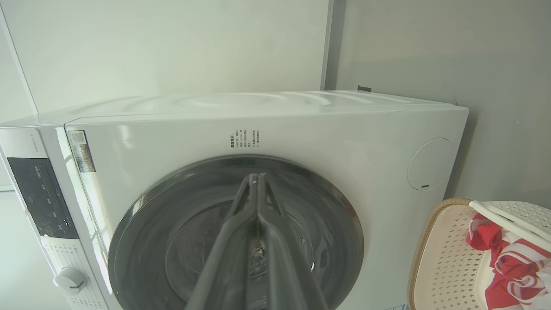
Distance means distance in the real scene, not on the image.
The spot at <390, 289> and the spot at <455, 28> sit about 626 mm from each other.
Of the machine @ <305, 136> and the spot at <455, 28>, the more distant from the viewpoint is the spot at <455, 28>.
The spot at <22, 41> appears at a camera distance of 783 mm.
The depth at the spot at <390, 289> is 556 mm.
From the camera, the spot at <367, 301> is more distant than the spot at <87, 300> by 95 mm.
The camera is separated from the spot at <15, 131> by 364 mm.
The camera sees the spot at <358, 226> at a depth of 461 mm.
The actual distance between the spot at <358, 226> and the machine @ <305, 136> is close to 224 mm.
